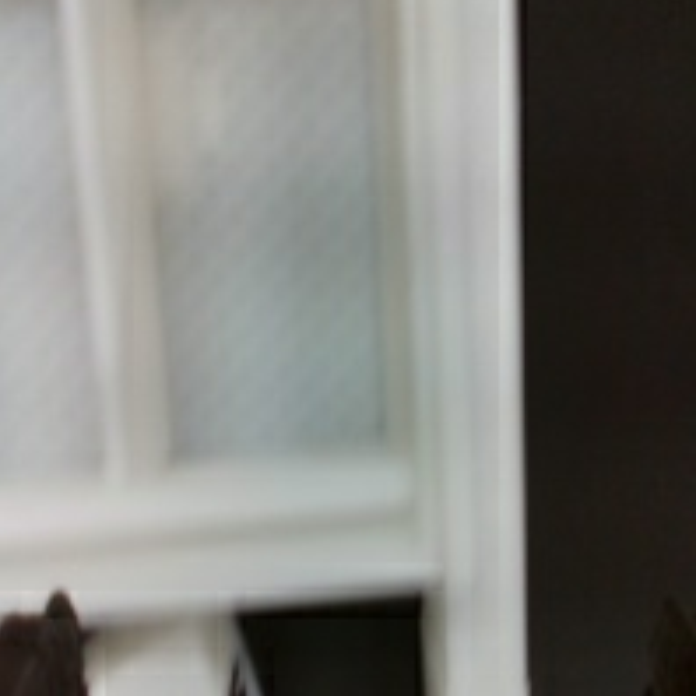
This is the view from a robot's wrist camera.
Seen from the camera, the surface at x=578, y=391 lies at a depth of 167 mm.
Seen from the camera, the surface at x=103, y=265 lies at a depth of 153 mm.
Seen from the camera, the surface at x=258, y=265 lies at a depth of 157 mm.
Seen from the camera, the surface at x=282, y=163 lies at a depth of 155 mm.
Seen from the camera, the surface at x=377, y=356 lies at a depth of 161 mm.
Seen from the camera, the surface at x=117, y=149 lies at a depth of 150 mm.
